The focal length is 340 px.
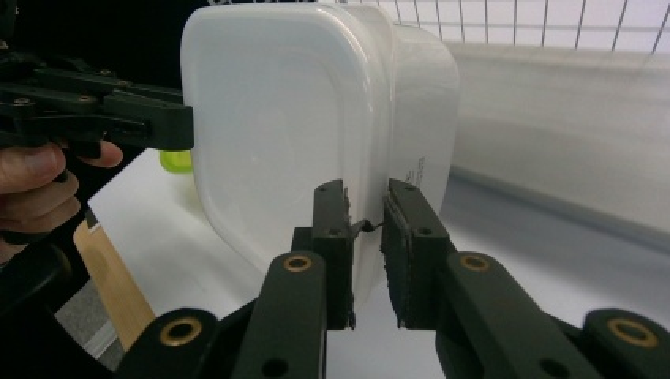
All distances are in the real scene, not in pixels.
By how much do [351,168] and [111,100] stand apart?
0.159 meters

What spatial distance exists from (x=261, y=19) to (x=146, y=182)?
1.275 feet

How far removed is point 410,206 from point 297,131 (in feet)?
0.212

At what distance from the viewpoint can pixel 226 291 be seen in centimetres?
29.1

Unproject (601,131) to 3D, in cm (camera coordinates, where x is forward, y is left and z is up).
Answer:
(23.4, -18.4, 3.9)

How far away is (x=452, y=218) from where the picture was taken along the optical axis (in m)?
0.255

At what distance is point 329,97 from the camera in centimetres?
10.9

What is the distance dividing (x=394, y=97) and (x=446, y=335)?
2.48 inches

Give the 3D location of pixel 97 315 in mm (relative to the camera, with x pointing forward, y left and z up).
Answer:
(1195, 832, -442)

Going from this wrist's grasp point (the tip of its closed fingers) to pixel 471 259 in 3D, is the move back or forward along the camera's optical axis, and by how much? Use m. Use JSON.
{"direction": "back", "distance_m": 0.042}

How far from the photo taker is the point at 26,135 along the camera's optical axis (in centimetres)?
17.0

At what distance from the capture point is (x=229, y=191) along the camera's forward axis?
188mm

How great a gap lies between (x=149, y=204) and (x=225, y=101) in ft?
0.980

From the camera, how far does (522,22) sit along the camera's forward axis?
0.307 meters

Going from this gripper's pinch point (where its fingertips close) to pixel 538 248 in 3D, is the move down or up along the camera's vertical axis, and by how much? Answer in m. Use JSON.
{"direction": "down", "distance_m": 0.032}

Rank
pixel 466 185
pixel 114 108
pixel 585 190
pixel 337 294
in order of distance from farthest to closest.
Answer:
pixel 466 185 > pixel 585 190 > pixel 114 108 > pixel 337 294

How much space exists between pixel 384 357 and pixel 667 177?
7.87 inches

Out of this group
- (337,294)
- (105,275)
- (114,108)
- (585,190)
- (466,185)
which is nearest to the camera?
(337,294)

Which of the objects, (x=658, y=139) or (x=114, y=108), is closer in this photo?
(x=114, y=108)

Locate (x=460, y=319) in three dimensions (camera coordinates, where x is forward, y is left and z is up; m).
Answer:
(0.061, -0.022, -0.023)

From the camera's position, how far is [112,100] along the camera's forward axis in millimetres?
188

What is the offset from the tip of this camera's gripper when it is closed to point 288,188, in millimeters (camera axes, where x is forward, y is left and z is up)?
(40, 29, 7)

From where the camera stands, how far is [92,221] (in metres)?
0.456

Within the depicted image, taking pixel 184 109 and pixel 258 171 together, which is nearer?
pixel 258 171

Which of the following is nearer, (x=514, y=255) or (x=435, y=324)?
(x=435, y=324)

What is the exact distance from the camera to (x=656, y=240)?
0.632 feet

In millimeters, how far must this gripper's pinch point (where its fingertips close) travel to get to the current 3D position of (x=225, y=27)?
103
